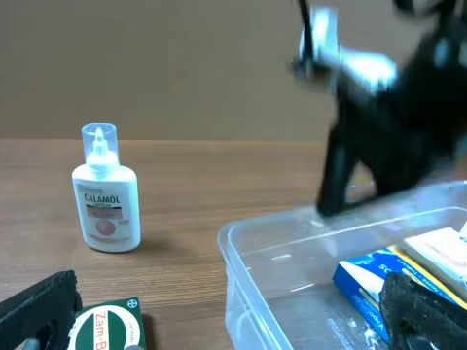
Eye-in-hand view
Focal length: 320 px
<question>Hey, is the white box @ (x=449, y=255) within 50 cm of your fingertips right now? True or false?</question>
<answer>true</answer>
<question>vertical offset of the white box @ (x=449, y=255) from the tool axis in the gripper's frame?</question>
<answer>down: 14.4 cm</answer>
